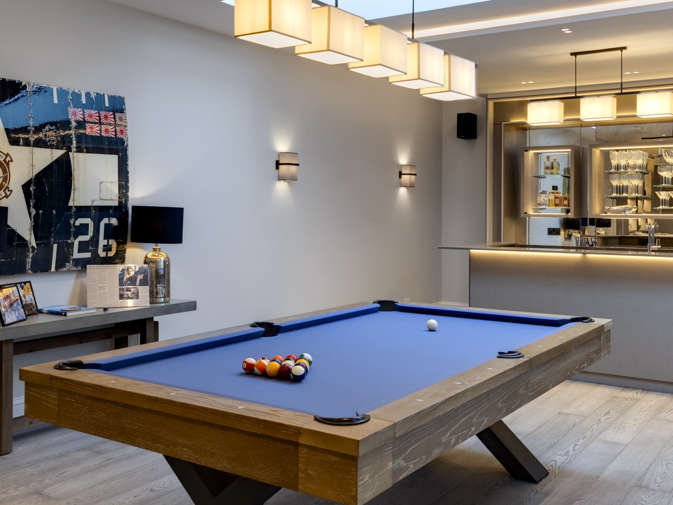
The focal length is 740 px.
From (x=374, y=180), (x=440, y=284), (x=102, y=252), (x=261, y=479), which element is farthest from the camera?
(x=440, y=284)

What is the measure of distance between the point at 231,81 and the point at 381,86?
2202 millimetres

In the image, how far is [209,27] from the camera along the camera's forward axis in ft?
17.8

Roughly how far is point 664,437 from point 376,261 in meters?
3.63

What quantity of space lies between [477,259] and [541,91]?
285 centimetres

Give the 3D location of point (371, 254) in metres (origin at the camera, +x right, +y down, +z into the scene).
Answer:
(0.35, 0.02, 7.46)

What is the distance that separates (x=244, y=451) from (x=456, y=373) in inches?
34.2

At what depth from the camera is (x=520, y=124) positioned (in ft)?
27.4

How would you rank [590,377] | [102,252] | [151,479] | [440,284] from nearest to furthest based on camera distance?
[151,479], [102,252], [590,377], [440,284]

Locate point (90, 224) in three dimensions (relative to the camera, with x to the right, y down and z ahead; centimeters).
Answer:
(-158, -18, 467)

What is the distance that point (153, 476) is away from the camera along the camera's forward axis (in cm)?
366

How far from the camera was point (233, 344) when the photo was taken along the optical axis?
9.98 ft

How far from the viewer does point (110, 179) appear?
477 centimetres

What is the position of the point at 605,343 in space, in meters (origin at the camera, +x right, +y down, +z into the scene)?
(1.31, 0.44, 3.65)

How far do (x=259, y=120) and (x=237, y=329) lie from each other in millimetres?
3135

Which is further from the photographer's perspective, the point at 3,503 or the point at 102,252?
the point at 102,252

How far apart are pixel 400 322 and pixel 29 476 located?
1976 mm

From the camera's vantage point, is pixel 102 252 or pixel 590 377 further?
pixel 590 377

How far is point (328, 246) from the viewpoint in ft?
22.5

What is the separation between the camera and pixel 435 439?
213 cm

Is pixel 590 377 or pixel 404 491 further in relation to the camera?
pixel 590 377

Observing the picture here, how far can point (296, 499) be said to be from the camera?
3366mm

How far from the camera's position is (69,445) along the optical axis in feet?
13.5
